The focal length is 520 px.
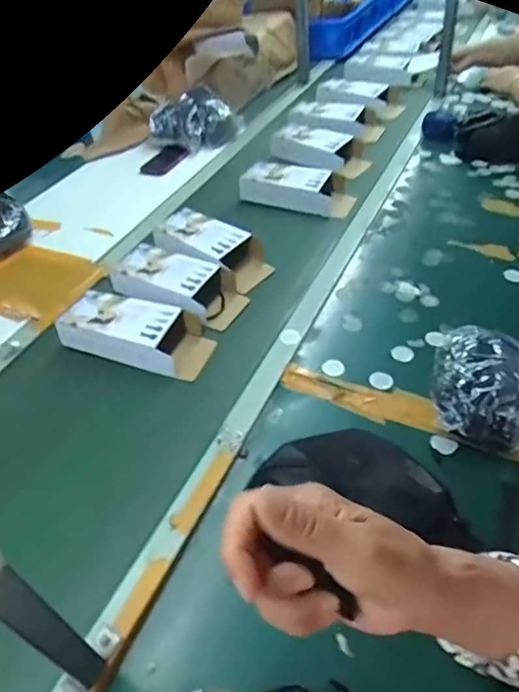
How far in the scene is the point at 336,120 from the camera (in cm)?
130.3

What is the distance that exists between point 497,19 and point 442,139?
3.392 feet

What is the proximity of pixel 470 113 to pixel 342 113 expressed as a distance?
39.9 centimetres

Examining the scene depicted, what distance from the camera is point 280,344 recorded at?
85.5cm

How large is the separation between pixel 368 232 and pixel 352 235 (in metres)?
0.04

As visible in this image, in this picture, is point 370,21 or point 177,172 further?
point 370,21

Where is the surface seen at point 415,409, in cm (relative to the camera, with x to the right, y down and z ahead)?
(22.7, 9.3, 75.3)

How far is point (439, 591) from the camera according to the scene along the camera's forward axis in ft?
0.82

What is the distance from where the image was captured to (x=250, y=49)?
64.30 inches

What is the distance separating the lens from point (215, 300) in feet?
3.01

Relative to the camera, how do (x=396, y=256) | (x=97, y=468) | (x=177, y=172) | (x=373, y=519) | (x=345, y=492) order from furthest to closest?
(x=177, y=172)
(x=396, y=256)
(x=97, y=468)
(x=345, y=492)
(x=373, y=519)

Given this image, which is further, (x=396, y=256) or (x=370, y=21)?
(x=370, y=21)

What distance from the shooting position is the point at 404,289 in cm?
93.9

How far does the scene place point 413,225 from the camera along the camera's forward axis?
3.545 feet

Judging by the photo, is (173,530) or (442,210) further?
(442,210)

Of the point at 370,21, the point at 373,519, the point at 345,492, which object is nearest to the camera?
the point at 373,519

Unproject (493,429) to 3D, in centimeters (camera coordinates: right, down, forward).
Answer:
(30.1, 10.7, 66.4)

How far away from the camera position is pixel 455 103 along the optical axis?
148.7 centimetres

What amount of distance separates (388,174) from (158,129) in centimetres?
64.2

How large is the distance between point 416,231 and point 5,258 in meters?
0.85

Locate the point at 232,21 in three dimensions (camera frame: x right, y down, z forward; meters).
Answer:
(-0.085, -1.020, 1.625)

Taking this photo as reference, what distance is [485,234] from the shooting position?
3.305ft

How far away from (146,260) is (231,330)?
221mm
